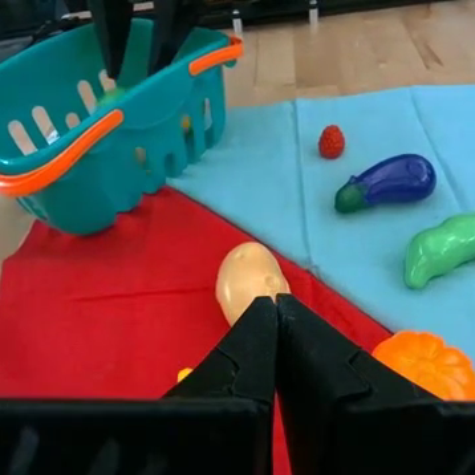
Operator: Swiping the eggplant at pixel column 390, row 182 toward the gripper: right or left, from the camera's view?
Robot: Left
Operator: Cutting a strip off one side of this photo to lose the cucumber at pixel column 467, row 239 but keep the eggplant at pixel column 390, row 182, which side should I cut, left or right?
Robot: Right
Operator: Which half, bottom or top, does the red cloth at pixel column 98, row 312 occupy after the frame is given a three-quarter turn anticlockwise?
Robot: Top
